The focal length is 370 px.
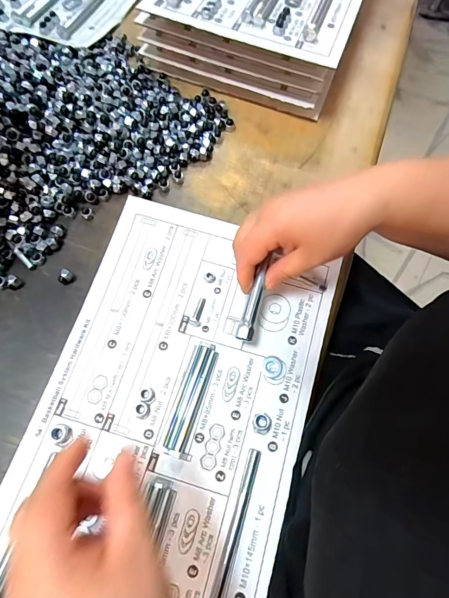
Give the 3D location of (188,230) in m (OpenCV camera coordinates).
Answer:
(-0.039, -0.074, 0.393)

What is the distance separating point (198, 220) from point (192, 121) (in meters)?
0.14

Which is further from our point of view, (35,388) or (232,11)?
(232,11)

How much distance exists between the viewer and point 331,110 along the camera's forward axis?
0.49 m

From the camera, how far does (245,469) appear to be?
326 mm

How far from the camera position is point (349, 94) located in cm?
50.8

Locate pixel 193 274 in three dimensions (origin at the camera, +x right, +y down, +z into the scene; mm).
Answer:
(-32, -26, 382)

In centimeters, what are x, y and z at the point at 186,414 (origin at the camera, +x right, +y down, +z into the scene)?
(-3.5, 10.6, 33.7)

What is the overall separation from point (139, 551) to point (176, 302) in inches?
8.69

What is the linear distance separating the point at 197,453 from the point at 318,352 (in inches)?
5.88

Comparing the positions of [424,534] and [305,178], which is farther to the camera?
[305,178]

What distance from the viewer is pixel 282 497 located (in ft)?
1.03

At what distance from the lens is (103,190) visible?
420 millimetres

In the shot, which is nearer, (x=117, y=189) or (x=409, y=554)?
(x=409, y=554)

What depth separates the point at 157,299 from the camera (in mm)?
374

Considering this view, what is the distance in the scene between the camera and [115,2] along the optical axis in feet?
1.81

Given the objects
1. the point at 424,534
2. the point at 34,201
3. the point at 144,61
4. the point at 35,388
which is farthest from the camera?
the point at 144,61

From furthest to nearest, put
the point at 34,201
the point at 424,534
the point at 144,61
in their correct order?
the point at 144,61 > the point at 34,201 > the point at 424,534

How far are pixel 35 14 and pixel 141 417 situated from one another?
1.937 ft

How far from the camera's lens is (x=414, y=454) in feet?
0.60

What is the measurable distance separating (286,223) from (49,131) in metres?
0.30

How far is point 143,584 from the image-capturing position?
0.19 metres

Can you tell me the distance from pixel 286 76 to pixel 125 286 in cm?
32.0
